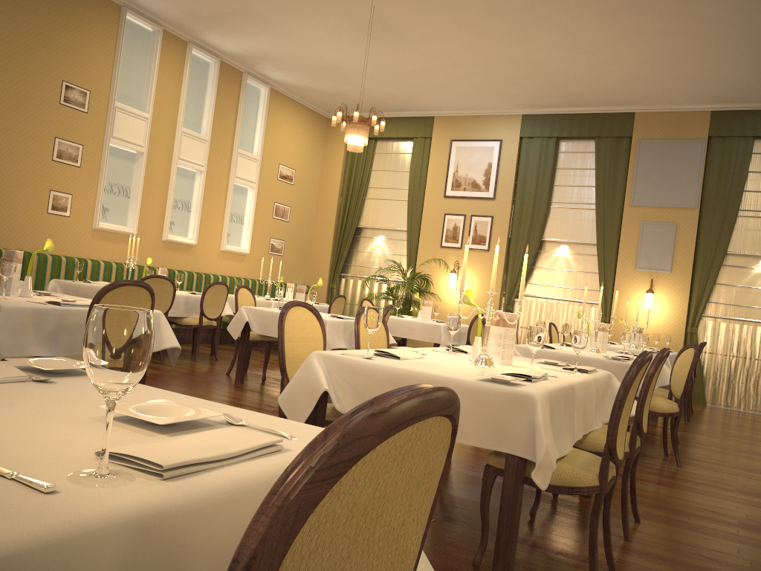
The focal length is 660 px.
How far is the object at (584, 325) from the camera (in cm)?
612.2
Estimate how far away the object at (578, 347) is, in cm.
353.6
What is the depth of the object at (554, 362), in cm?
389.1
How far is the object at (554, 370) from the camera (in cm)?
350.0
